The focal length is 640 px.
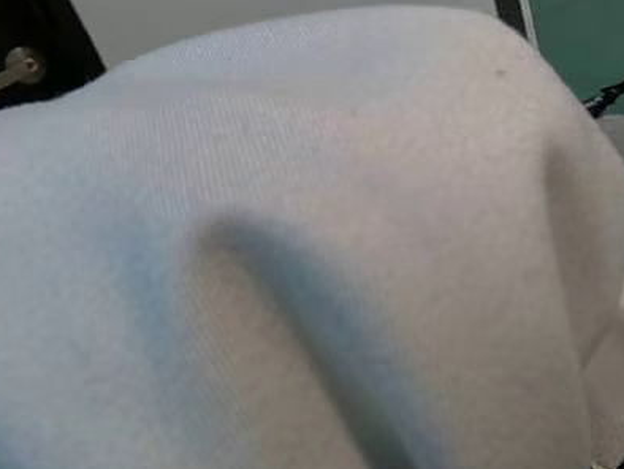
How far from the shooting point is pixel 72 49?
3.064 ft

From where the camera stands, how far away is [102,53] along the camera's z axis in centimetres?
98.7

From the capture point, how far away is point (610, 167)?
7.9cm

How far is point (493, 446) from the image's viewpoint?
0.314 ft

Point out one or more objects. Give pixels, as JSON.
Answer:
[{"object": "white garment", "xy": [276, 285]}]

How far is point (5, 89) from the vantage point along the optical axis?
39.30 inches
